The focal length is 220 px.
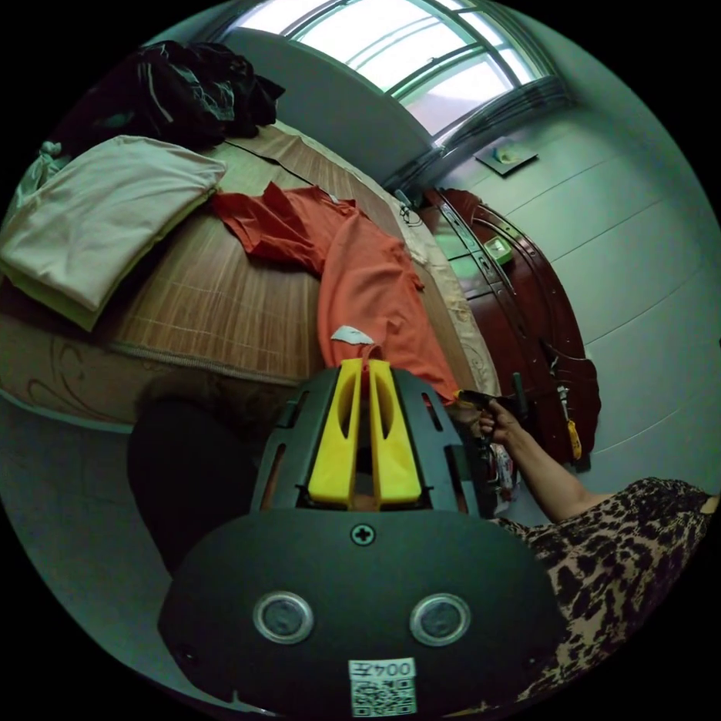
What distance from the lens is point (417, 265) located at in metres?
1.33

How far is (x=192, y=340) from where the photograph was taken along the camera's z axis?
274 millimetres

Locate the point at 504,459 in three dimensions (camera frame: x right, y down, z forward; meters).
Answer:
(0.739, 0.505, 0.901)

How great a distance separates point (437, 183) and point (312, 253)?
2.79m

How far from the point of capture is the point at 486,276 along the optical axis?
1.43 metres

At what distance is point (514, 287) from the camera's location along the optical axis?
1358 millimetres

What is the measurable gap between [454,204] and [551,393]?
2.07m

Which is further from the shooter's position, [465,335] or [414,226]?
[414,226]

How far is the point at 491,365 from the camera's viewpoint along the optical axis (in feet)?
3.92

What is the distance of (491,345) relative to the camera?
4.259ft

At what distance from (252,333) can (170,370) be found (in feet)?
0.49

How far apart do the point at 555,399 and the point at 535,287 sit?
0.84 metres

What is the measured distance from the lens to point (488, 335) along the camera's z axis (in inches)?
52.18

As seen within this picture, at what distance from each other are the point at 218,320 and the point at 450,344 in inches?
39.32

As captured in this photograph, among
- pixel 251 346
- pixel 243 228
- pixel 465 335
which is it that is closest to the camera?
pixel 251 346

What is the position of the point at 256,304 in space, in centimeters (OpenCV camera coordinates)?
(-19.6, -10.6, 37.6)

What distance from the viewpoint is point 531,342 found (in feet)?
3.81

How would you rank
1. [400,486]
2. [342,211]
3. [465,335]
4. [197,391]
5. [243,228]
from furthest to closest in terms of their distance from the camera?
[465,335] → [342,211] → [243,228] → [197,391] → [400,486]

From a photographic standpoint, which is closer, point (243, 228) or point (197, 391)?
point (197, 391)

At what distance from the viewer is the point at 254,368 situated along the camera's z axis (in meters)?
0.33

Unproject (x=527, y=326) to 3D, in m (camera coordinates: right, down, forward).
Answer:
(1.119, -0.238, 1.195)

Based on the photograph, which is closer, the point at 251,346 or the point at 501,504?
the point at 251,346

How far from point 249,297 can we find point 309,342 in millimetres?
146
